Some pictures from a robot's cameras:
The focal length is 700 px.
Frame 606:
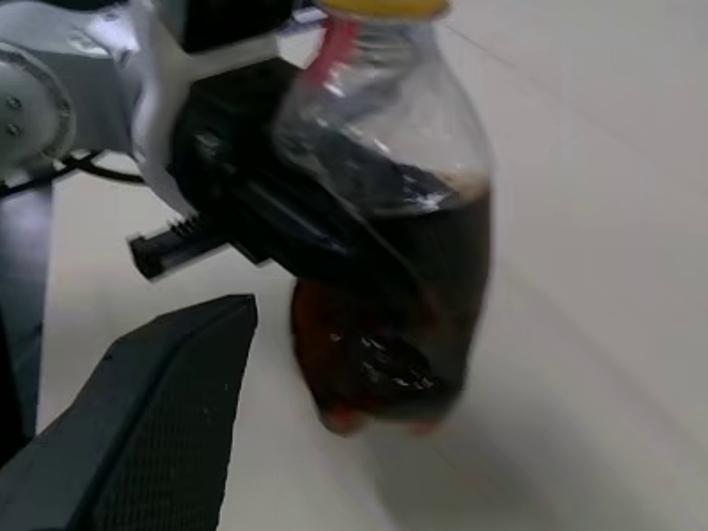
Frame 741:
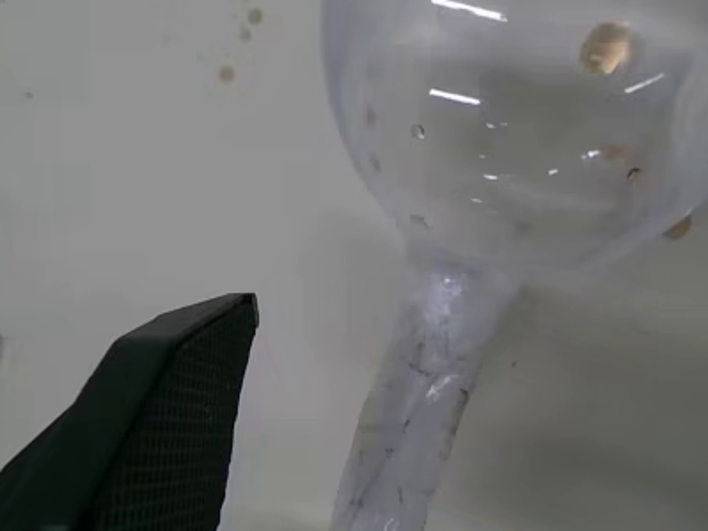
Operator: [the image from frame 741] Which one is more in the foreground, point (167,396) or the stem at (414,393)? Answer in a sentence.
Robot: Point (167,396) is in front.
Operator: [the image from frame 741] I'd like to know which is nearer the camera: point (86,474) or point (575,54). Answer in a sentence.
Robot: Point (86,474) is closer to the camera.
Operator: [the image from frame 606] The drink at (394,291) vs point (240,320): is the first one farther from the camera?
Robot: yes
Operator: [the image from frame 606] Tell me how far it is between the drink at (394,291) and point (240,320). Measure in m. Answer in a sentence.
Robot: They're about 0.102 m apart.
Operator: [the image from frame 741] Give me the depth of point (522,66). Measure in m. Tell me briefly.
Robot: 0.132 m from the camera.
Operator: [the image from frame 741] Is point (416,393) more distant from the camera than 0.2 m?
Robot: no
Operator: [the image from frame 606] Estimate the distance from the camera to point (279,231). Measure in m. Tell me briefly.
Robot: Estimated at 0.207 m.
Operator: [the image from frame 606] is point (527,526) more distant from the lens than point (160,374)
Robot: yes
